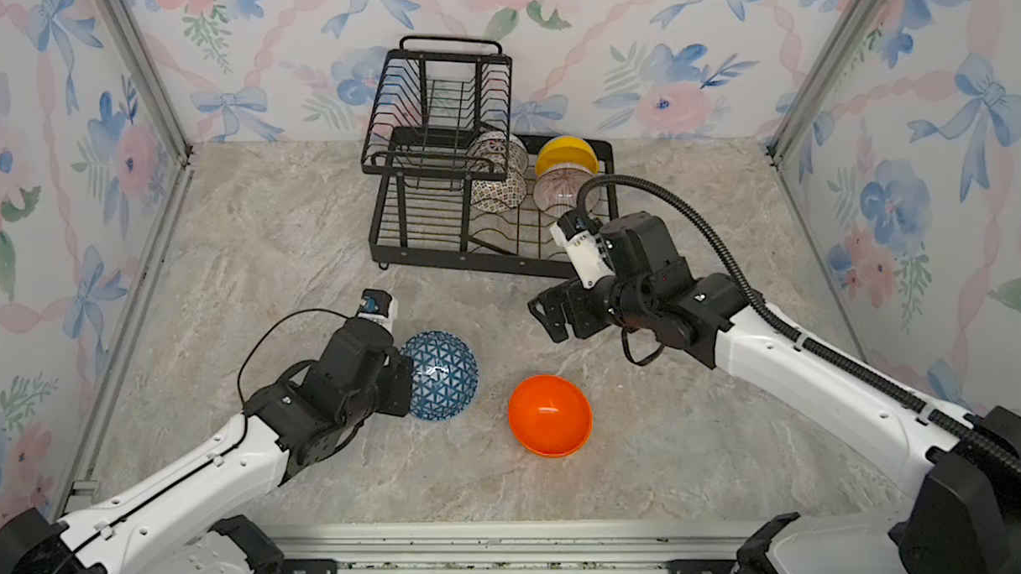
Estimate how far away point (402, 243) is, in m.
0.995
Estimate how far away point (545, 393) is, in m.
0.859
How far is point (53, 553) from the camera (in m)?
0.446
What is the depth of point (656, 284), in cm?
63.2
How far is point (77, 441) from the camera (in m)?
0.916
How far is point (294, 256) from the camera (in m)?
1.067
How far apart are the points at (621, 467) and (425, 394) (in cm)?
28.6
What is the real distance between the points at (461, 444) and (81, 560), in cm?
52.5
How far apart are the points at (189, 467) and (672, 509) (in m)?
0.617
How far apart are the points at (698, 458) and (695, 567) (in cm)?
14.2
